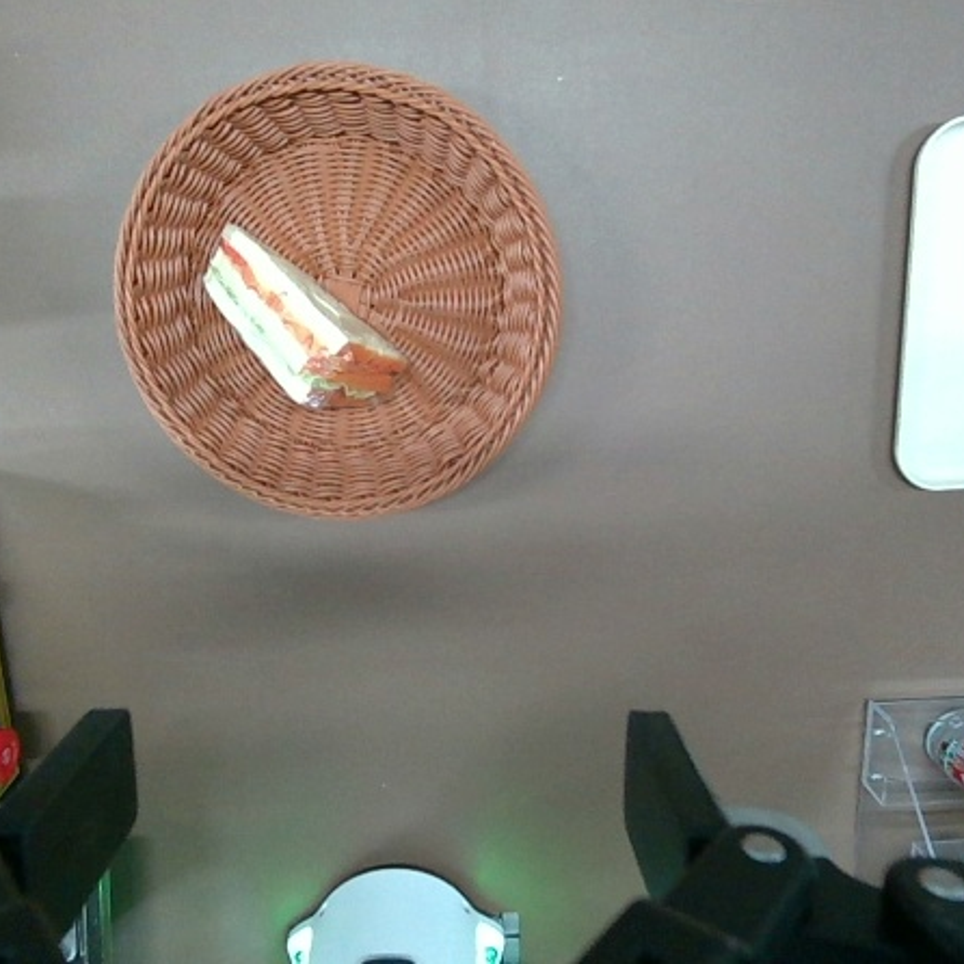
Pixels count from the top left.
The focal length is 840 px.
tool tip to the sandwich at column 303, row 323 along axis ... 0.349 metres.
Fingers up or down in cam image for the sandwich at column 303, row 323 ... Up.
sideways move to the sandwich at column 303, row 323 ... 0.072 metres to the left.
